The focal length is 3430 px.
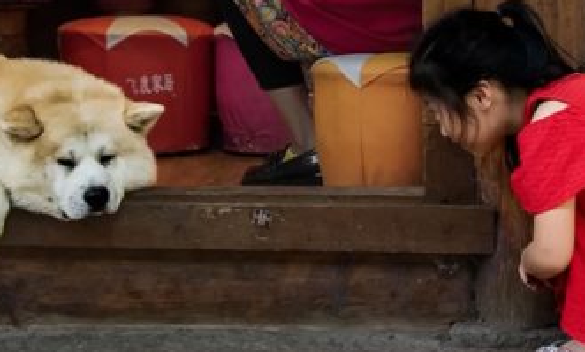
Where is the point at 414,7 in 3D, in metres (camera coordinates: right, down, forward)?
(0.34, -0.47, 9.66)

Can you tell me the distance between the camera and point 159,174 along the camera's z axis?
1305cm

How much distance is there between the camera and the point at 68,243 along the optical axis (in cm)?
893

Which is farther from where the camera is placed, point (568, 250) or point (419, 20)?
point (419, 20)

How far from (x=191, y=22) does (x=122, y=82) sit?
55cm

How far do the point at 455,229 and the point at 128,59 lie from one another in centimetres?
483

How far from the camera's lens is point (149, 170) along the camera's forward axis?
9.11m

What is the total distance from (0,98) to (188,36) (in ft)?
14.7

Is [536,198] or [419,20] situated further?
[419,20]

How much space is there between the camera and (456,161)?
8969 mm

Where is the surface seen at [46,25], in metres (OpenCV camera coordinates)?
(-1.09, -0.67, 15.26)

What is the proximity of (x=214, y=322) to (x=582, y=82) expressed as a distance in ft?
4.97

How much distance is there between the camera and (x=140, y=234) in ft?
29.3

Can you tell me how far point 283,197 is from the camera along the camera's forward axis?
9.00 metres

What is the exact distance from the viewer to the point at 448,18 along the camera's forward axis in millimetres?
8149

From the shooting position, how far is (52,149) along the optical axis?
8.69 meters

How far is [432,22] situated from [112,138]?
2.89ft

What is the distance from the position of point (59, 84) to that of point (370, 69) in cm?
91

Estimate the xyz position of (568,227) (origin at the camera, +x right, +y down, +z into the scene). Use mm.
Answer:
(639, 119, 7954)

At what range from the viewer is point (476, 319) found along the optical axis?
9064 millimetres
